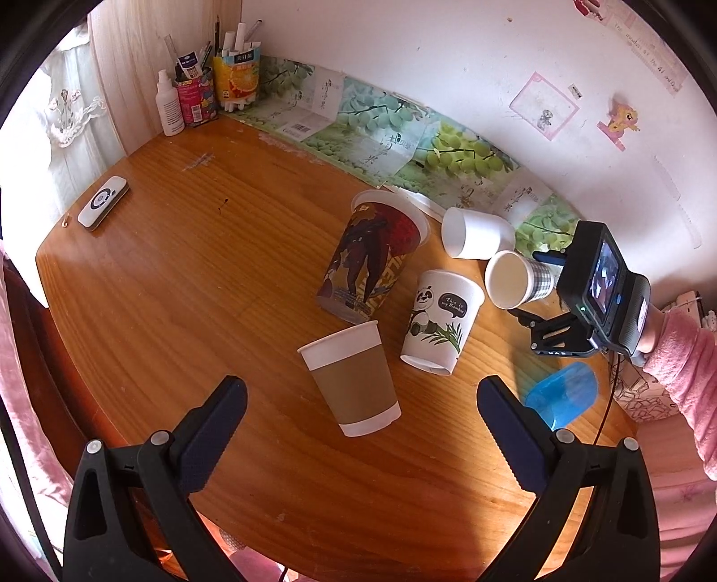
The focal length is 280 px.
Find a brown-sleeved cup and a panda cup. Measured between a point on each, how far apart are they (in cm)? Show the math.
Brown-sleeved cup: pixel (353, 381), depth: about 19.9 cm
Panda cup: pixel (439, 326), depth: about 23.3 cm
Gap across the image: about 8.3 cm
Depth gap = 23.3 - 19.9 = 3.4 cm
Distance = sqrt(gap across the image^2 + depth gap^2) = sqrt(8.3^2 + 3.4^2) = 9.0 cm
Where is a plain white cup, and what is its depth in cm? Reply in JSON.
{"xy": [474, 233], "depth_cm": 29.4}
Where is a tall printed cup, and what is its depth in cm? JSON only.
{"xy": [369, 255], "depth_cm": 23.5}
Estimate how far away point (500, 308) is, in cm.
31.4
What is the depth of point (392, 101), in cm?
33.5
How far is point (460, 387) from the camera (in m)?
0.27
